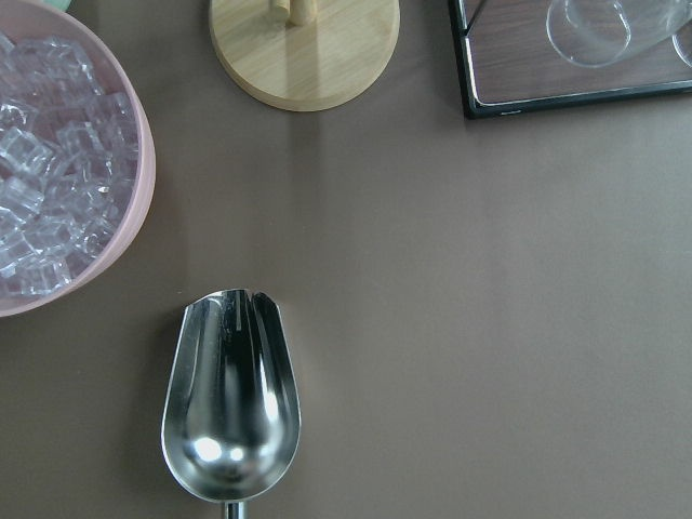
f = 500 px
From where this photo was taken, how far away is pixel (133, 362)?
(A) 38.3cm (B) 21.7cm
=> A
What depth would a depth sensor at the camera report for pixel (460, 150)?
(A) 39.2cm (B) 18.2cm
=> A
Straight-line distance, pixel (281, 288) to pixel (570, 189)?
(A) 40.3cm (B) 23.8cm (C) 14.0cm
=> B
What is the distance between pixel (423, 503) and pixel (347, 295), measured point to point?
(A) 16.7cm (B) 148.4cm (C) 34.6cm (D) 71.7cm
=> A
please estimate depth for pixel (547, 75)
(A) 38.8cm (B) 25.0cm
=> A
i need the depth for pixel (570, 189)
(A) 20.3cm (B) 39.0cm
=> B
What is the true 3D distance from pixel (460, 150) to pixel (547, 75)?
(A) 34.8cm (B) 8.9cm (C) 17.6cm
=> B
